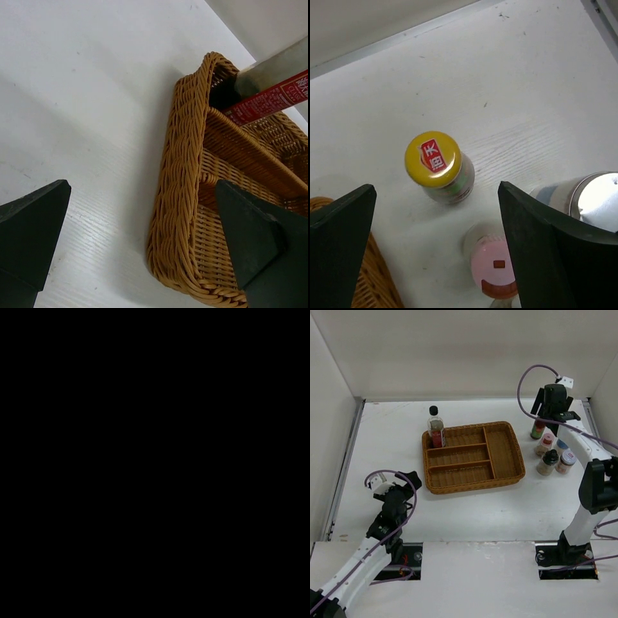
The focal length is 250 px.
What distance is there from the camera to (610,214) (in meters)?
0.174

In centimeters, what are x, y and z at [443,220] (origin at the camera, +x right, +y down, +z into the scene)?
(-2.6, 8.5, 31.9)

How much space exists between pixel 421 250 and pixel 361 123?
7.47 inches

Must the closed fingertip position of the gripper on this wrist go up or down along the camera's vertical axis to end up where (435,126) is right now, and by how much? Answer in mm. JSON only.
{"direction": "up", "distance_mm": 58}

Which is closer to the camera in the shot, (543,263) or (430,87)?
(543,263)

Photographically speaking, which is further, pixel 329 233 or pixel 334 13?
pixel 334 13

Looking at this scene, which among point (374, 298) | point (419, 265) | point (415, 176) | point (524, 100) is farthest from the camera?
point (524, 100)

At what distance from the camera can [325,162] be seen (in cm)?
33.5

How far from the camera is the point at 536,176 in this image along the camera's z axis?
329mm

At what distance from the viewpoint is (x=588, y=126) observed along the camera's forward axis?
1.125 ft

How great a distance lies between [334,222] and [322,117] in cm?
31.0

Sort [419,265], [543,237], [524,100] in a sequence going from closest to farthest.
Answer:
[543,237], [419,265], [524,100]

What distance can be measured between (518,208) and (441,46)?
0.320 meters

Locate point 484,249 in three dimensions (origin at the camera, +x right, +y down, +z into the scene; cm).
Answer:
(1.7, 7.9, 21.1)

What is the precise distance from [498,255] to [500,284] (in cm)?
2.3

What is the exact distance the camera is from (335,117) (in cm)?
34.7

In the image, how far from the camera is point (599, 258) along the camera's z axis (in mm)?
53

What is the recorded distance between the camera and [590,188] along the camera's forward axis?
18.0 centimetres

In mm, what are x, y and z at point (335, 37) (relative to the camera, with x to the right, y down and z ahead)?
(-186, -170, 352)

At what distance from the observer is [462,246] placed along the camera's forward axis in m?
0.314

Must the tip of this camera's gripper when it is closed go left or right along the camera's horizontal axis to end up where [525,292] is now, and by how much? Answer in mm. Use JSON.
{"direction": "right", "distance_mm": 41}

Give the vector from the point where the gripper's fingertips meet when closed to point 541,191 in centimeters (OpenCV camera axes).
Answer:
(10.0, 2.0, 13.2)

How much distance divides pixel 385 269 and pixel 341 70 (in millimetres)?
285

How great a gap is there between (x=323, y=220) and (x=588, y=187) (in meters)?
0.165

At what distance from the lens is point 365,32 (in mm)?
365

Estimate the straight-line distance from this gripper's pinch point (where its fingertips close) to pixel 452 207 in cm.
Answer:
18.0

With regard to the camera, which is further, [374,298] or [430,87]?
[430,87]
